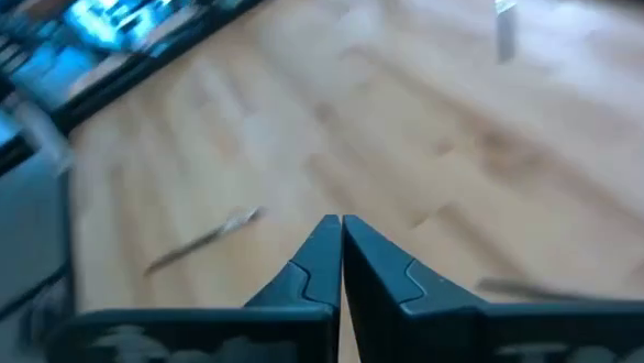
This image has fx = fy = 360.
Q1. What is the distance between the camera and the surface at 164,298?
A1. 39 centimeters

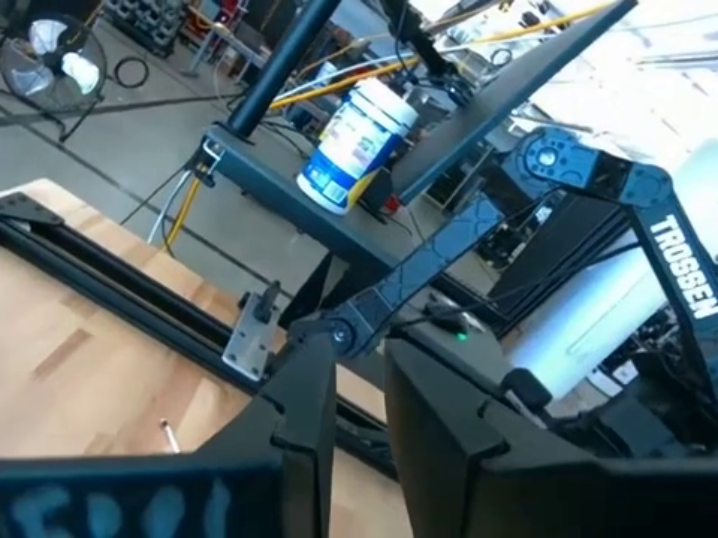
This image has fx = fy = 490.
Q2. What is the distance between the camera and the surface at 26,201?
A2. 52 centimeters

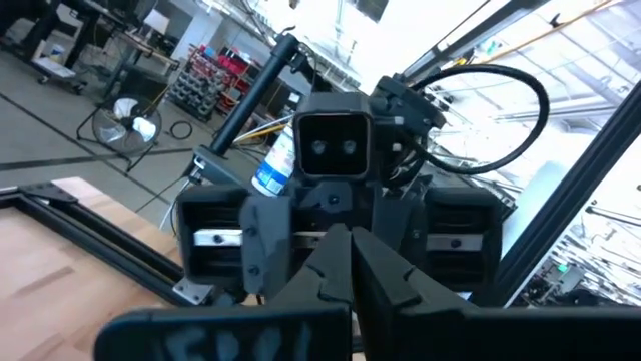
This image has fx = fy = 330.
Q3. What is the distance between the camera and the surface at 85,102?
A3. 346 centimeters

